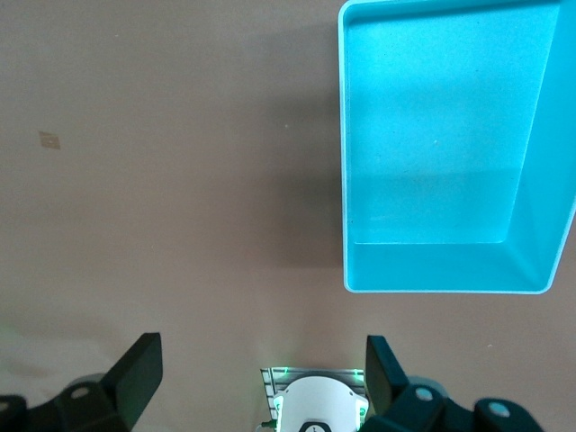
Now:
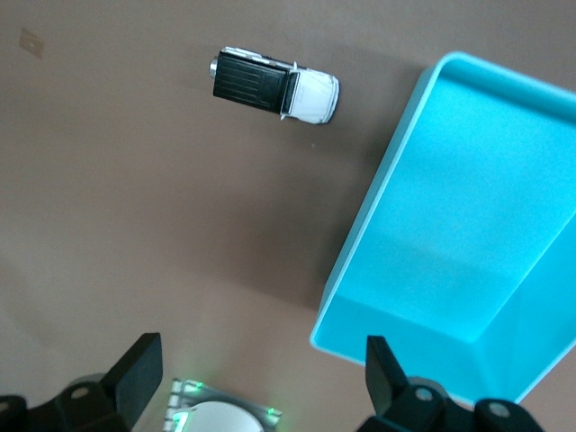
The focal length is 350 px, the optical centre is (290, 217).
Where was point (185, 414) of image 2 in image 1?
[281, 397]
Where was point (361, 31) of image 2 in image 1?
[282, 15]
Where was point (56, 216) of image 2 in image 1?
[117, 267]
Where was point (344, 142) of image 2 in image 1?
[310, 112]
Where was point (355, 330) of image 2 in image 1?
[389, 268]
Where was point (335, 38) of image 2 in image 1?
[264, 31]
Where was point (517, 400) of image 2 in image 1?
[551, 273]
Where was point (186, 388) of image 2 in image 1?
[275, 375]
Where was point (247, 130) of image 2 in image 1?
[230, 136]
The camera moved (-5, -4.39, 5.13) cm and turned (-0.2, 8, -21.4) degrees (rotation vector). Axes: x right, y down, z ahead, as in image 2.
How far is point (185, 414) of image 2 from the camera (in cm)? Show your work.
Match in image 1: (281, 397)
Lens distortion: small
Without the rotation = (281, 397) rotated by (0.2, -8, 21.4) degrees = (166, 375)
Parallax in y = 375 - 414 = -39 px
Pixels from centre = 375 - 217 = 158 px
Depth = (focal length * move down - pixels from centre * move ahead) / parallax = (350 * (-4.39) - 158 * 5.13) / (-39) = (-1536.5 - 810.54) / (-39) = -2347.04 / (-39) = 60.2 cm
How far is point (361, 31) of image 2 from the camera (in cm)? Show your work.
Match in image 1: (282, 15)
Lens distortion: small
Without the rotation = (282, 15) rotated by (0.2, -8, 21.4) degrees = (309, 16)
Parallax in x = 309 - 361 = -52 px
Pixels from centre = 309 - 290 = 19 px
Depth = (focal length * move right - pixels from centre * move ahead) / parallax = (350 * (-5) - 19 * 5.13) / (-52) = (-1750 - 97.47) / (-52) = -1847.47 / (-52) = 35.5 cm
